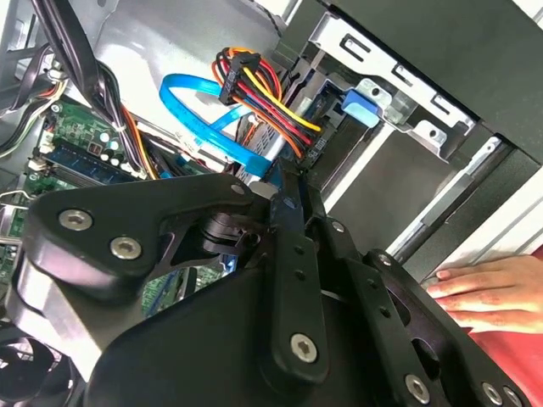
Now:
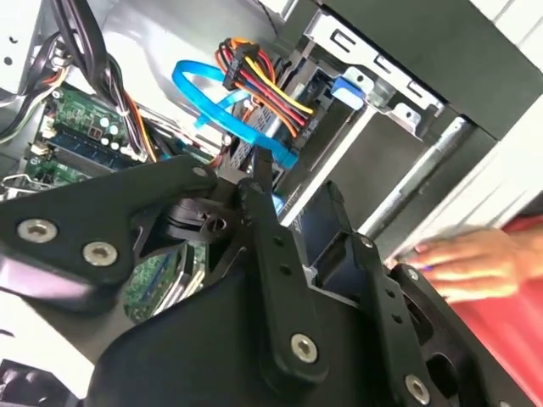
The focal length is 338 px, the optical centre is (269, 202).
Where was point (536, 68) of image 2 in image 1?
out of view
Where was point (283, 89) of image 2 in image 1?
[289, 104]
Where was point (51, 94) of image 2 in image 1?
[50, 108]
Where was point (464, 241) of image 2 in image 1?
[492, 269]
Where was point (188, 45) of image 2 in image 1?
[191, 56]
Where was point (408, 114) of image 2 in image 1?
[432, 133]
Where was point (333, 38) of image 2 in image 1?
[343, 45]
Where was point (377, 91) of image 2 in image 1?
[395, 107]
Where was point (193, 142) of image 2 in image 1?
[197, 159]
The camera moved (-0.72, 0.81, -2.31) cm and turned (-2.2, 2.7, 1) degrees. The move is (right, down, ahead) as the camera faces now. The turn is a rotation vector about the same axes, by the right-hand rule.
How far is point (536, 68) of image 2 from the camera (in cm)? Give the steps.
Same point in image 1: out of view, so can't triangulate
Estimated depth: about 16.2 cm
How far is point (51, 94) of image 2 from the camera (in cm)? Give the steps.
Same point in image 1: (50, 108)
Lens distortion: small
Corrected for the turn = (50, 108) rotated by (2.2, -2.7, -1) degrees = (22, 95)
Shift in x = 22 - 51 = -29 px
Pixels from centre = 22 - 269 = -247 px
Depth = (focal length * move right - pixels from centre * move ahead) / shift = (338 * (-0.72) - (-247) * (-2.31)) / (-29) = (-243.36 - 570.57) / (-29) = -813.93 / (-29) = 28.1 cm
